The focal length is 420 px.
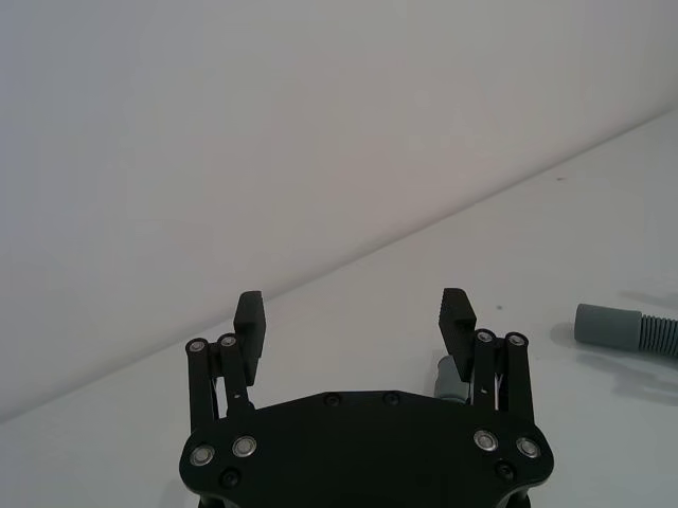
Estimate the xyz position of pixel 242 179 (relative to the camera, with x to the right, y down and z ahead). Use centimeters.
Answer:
(-7.7, -6.2, 33.6)

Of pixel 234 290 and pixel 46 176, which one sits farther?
pixel 234 290

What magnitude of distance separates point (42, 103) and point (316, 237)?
0.23 meters

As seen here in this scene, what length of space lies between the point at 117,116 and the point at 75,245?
0.316ft

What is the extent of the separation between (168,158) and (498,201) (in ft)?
1.20

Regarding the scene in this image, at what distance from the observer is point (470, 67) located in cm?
42.1

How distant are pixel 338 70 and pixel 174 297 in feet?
0.76

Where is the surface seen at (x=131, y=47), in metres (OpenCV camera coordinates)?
(-0.132, -0.134, 0.265)

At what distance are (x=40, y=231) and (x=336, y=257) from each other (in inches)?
9.71

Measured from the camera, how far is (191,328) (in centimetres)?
36.6

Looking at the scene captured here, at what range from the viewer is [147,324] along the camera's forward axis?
34.5 centimetres

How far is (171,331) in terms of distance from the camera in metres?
0.36

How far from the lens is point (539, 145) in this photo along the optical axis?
0.55 meters

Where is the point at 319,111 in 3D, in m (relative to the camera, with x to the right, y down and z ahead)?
(-0.015, -0.120, 0.346)

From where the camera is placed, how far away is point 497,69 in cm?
44.7

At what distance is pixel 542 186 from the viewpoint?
51.1cm

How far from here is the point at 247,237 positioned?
360 millimetres

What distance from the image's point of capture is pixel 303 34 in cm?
31.4

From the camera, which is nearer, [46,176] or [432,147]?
[46,176]

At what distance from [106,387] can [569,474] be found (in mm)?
304
